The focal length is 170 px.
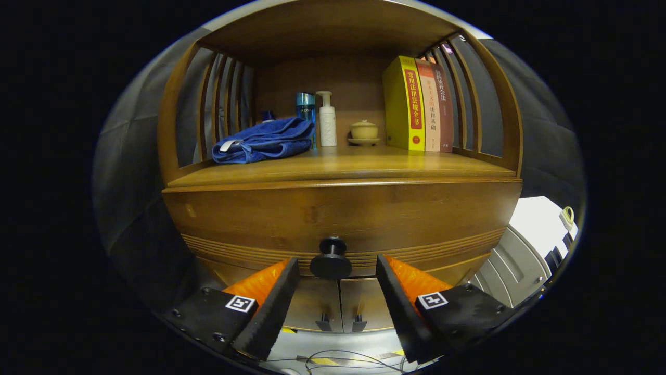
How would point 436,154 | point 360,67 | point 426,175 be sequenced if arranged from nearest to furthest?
1. point 426,175
2. point 436,154
3. point 360,67

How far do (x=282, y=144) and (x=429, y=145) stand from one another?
0.291 metres

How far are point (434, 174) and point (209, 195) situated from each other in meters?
0.227

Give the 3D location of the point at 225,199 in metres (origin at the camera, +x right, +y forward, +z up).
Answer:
(-0.114, 0.146, -0.006)

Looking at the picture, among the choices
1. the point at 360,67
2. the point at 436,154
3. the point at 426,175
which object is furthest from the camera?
the point at 360,67

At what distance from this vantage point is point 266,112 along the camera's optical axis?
1.344ft

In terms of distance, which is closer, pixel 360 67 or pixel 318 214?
pixel 318 214

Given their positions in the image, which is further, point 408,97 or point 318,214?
point 408,97

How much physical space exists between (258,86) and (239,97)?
133 millimetres

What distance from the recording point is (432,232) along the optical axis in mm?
154

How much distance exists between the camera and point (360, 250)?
16.0 centimetres

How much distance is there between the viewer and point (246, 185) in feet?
0.471

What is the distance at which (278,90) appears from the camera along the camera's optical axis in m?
0.434

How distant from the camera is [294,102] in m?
0.441

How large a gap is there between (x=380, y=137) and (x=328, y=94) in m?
0.208

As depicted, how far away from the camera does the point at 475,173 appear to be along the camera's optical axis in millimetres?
138

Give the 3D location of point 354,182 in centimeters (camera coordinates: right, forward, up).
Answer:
(1.4, 13.9, 1.1)

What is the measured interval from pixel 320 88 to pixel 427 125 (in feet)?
1.142

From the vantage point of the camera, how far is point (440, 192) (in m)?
0.140

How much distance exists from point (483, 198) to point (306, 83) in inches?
22.31

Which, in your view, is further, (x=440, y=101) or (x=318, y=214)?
(x=440, y=101)

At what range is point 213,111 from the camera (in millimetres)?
260

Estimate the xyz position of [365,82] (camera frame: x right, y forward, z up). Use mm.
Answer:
(87, 420, 402)
